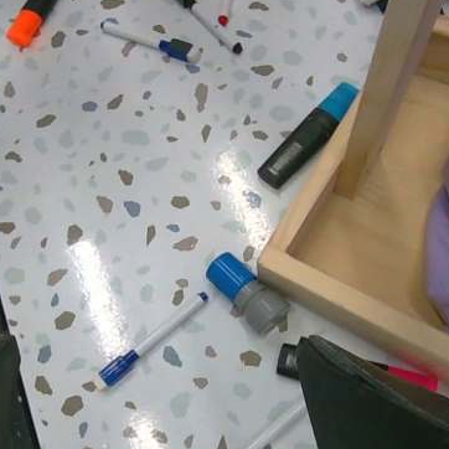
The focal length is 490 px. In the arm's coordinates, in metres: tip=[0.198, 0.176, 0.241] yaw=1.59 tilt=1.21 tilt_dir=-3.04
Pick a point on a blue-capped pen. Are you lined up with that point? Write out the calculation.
Blue-capped pen: pixel (176, 48)
Going straight down, the gripper lands at: (222, 410)
Offset right in the picture ≈ -0.027 m
Offset up in the picture ≈ 0.328 m
Picture right, in the arm's axes = (cos(yaw), sin(yaw)) = (cos(1.59), sin(1.59)) = (-0.019, 1.000)
Picture up, in the arm's axes = (-sin(yaw), cos(yaw)) = (-1.000, -0.019)
Move = offset right × picture right + offset up × picture up = -0.027 × (-0.019, 1.000) + 0.328 × (-1.000, -0.019) = (-0.327, -0.033) m
New position = tip + move = (0.198, 0.176) + (-0.327, -0.033) = (-0.129, 0.143) m
Distance to move = √((-0.327)² + (-0.033)²) = 0.329 m
Lined up (within 0.02 m)? 0.329 ≥ 0.02, so no
